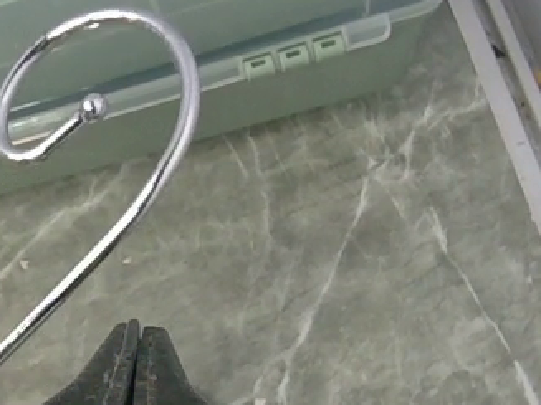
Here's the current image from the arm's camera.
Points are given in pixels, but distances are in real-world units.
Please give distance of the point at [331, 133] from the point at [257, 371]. 17.5 centimetres
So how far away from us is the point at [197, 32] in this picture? 39.3 centimetres
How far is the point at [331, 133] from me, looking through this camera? 52.0 centimetres
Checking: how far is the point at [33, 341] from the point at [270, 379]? 16.5 centimetres
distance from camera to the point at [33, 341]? 47.6 centimetres
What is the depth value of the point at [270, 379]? 45.6 centimetres
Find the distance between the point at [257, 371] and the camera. 45.8 centimetres
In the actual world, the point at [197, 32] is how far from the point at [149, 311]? 19.1 centimetres
